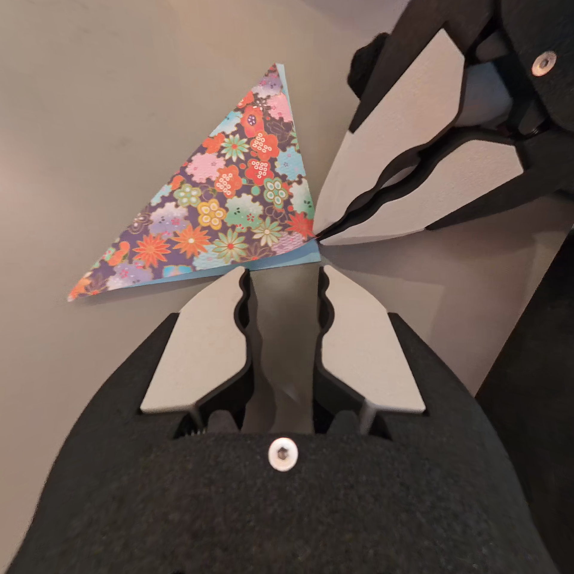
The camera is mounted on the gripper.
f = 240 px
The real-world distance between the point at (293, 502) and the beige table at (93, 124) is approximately 0.232 m.
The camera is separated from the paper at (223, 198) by 0.159 m.
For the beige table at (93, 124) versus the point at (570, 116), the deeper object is the beige table at (93, 124).
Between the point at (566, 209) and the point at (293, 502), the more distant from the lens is the point at (566, 209).
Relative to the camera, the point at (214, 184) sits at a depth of 0.161 m.
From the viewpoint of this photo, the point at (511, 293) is 0.159 m away.
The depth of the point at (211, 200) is 0.159 m.
